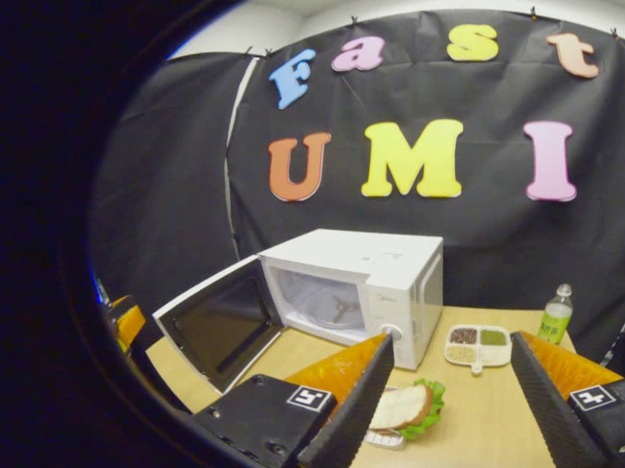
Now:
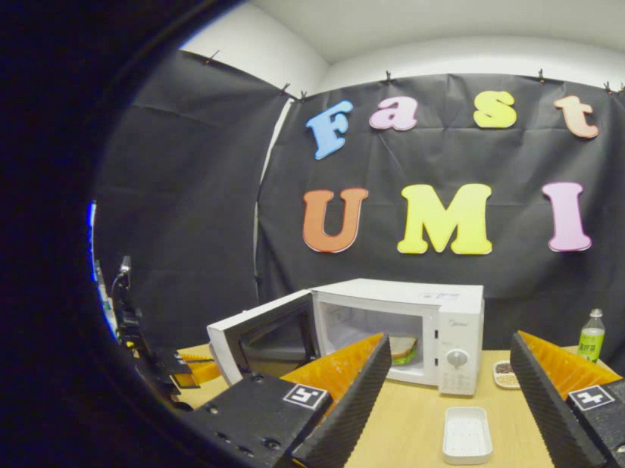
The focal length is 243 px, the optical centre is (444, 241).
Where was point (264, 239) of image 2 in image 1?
[236, 197]
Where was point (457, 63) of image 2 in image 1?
[434, 3]
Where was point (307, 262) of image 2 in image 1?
[276, 212]
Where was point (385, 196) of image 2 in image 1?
[348, 138]
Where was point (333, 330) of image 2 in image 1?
[290, 289]
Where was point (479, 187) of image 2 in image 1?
[450, 123]
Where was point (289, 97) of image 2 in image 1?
[254, 56]
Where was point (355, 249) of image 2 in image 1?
[320, 195]
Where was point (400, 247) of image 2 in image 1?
[364, 190]
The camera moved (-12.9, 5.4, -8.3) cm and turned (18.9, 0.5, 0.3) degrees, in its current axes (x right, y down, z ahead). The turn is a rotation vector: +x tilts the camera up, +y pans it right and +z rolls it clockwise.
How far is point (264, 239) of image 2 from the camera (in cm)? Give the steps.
In image 1: (236, 197)
Lens distortion: too large to triangulate
Depth: about 93.4 cm
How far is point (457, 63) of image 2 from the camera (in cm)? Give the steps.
In image 1: (434, 3)
Lens distortion: too large to triangulate
Depth: about 98.1 cm
